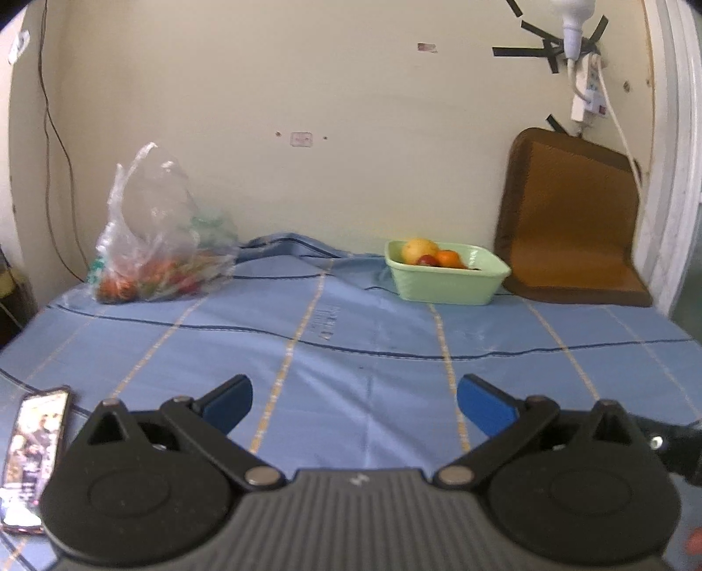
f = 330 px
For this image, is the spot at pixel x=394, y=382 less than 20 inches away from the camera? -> Yes
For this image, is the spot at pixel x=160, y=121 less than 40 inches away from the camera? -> Yes
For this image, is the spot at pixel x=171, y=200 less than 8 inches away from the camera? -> No
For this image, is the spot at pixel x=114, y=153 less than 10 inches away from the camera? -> No
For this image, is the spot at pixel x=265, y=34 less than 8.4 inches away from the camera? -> No
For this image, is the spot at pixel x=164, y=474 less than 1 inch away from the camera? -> No
